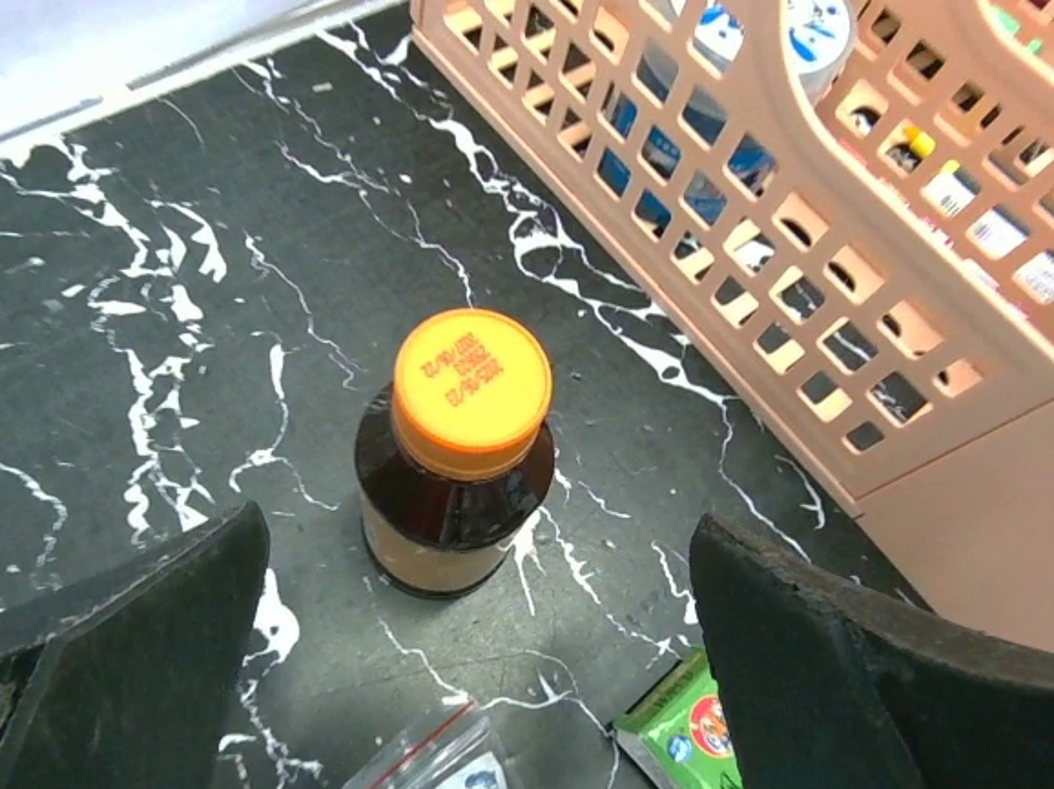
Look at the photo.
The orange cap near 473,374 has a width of 2.7 cm.
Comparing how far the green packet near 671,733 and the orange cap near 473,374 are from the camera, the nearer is the orange cap.
